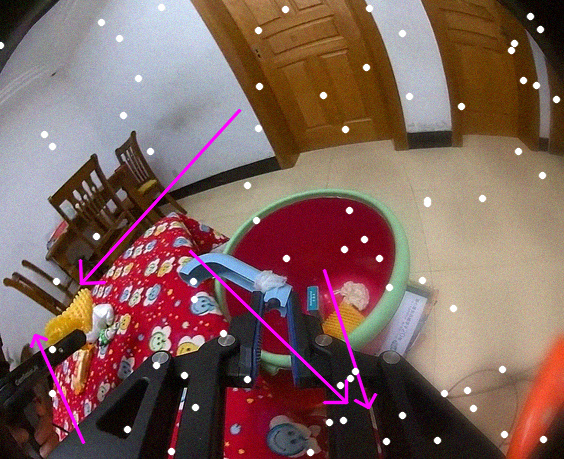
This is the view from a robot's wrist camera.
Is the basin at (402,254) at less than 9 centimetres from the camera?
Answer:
no
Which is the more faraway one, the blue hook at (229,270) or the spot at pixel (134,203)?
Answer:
the spot at pixel (134,203)
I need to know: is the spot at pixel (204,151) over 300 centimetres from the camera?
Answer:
no
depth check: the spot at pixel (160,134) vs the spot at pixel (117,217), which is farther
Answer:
the spot at pixel (160,134)
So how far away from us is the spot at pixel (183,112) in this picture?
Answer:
143 centimetres
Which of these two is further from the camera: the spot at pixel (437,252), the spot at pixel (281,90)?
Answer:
the spot at pixel (281,90)
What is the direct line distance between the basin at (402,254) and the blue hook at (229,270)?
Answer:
15 centimetres
